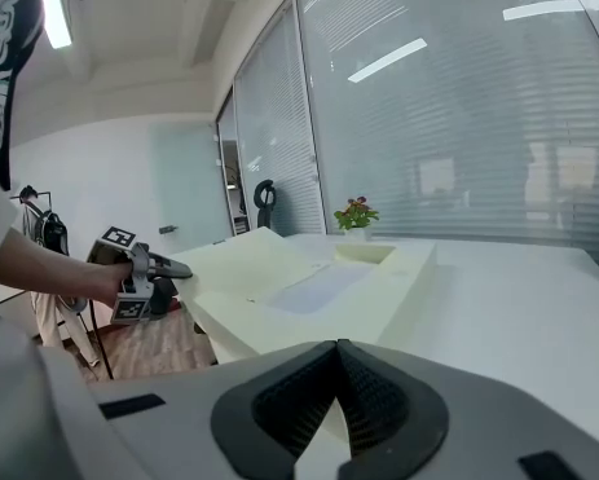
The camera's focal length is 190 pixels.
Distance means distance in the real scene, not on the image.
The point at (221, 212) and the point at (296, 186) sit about 73.0 in from each other.
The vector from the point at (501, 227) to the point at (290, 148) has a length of 41.6 in.
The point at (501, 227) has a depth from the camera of 13.6 in.
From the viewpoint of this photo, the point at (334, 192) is 33.8 in away.
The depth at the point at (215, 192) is 101.8 in.
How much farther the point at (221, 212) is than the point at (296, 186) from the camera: 60.4 in.
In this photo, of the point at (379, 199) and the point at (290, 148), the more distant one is the point at (290, 148).
